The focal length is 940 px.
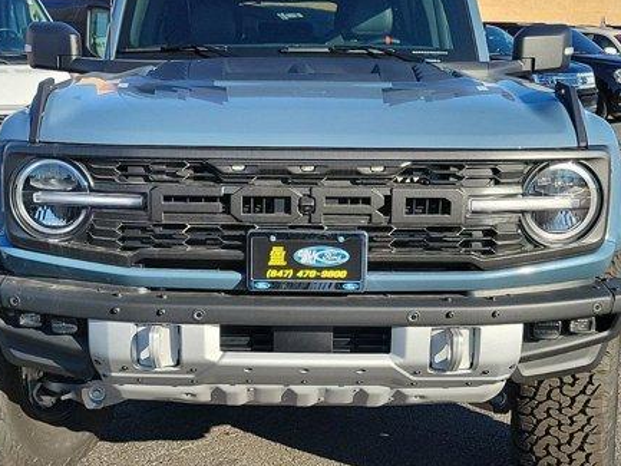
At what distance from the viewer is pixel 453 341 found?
267 cm

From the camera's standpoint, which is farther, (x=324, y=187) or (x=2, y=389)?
(x=2, y=389)

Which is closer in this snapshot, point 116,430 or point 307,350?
point 307,350

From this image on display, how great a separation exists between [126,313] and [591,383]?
5.02ft

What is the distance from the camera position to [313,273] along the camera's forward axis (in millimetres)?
2640

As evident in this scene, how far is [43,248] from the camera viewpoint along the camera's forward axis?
8.97 ft

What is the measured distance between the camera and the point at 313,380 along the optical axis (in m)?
2.69

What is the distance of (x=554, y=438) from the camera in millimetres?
3147

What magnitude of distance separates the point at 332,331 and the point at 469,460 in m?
1.28

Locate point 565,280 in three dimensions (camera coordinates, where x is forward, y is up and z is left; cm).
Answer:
(277, -14, -75)

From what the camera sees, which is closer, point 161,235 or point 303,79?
point 161,235

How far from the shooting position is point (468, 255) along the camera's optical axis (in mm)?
2718

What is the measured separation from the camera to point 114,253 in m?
2.71

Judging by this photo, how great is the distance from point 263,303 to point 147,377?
1.36ft

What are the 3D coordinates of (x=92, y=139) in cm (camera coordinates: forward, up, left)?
(270, 27, 63)

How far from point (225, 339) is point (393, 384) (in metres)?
0.51

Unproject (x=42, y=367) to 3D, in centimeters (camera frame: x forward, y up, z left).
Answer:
(280, -41, 81)

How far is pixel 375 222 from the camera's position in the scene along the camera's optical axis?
2690mm

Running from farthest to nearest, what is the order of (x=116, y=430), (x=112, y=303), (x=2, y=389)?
(x=116, y=430) → (x=2, y=389) → (x=112, y=303)

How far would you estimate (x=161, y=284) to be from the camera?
2.69 meters

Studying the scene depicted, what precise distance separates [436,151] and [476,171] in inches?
5.3

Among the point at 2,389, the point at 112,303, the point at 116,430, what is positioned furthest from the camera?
the point at 116,430

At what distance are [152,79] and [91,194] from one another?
0.88 metres
